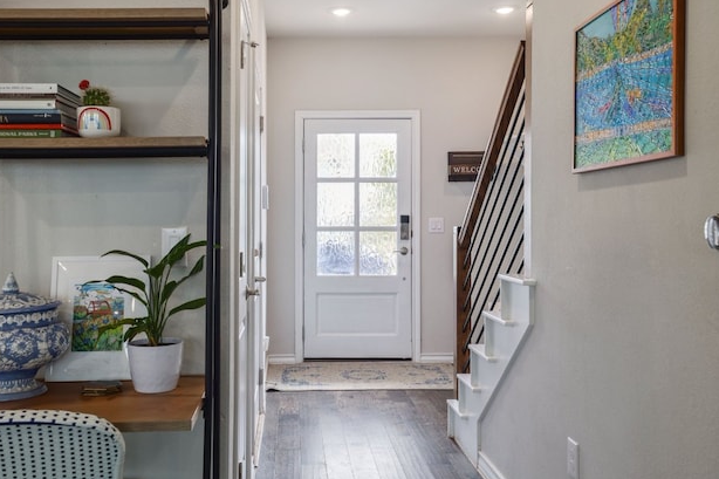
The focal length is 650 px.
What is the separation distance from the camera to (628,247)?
175 centimetres

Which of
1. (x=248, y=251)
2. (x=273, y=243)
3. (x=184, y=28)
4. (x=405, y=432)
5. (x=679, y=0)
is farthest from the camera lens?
(x=273, y=243)

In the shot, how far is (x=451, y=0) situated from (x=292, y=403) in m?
2.92

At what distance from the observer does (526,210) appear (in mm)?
2599

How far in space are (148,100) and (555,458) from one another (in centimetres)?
178

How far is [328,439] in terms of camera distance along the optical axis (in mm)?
3518

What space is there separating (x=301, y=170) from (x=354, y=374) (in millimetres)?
1684

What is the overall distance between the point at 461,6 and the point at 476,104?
0.97 metres

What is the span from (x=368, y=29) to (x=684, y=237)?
13.2 feet

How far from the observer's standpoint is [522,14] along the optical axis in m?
4.78

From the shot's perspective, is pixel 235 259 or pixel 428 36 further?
pixel 428 36

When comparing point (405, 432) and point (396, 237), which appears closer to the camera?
point (405, 432)

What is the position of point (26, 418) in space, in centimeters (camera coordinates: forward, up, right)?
(127, -35, -65)

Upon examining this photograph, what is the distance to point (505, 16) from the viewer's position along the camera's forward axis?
4.83m

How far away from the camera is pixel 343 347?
5.33 metres

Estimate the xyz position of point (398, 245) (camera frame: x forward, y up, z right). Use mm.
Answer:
(5305, -48, 322)

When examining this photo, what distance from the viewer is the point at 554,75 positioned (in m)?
2.27

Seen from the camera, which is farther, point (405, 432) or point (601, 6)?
point (405, 432)

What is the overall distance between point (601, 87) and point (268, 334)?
387 cm

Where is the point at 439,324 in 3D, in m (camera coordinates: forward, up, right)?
(5.34, -0.71, 0.66)

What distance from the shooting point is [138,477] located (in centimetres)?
184

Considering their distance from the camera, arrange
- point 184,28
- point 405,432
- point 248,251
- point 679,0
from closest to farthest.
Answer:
point 679,0 → point 184,28 → point 248,251 → point 405,432

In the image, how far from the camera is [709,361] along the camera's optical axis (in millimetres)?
1395
